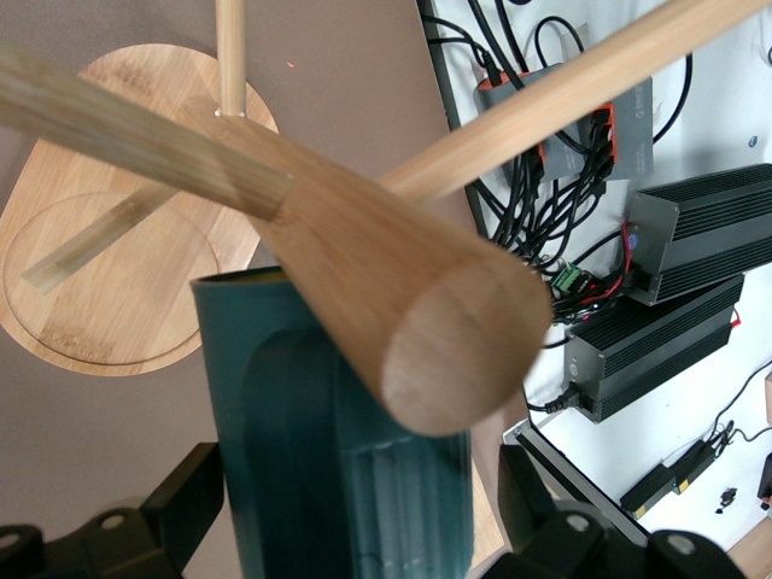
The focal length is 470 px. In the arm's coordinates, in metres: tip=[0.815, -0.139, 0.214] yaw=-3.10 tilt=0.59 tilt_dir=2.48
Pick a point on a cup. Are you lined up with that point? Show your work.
Cup: pixel (339, 458)
Where the gripper would land: (241, 271)
Error right in the picture ≈ -0.023 m, after correcting for the viewing angle (in raw pixels, the point is right of the landing spot)
Error up in the picture ≈ 0.062 m, after correcting for the viewing angle (in raw pixels, the point is below the landing spot)
Picture right, in the arm's axes = (cos(yaw), sin(yaw)) = (cos(-3.10), sin(-3.10)) = (-0.999, -0.042)
Picture up, in the arm's axes = (-sin(yaw), cos(yaw)) = (0.042, -0.999)
Move = error right × picture right + error up × picture up = -0.023 × (-0.999, -0.042) + 0.062 × (0.042, -0.999) = (0.026, -0.061) m
Target = tip + move = (0.815, -0.139) + (0.026, -0.061) = (0.841, -0.200) m
Distance to move = √(0.026² + (-0.061)²) = 0.066 m
Lined up (within 0.02 m)? 0.066 ≥ 0.02, so no
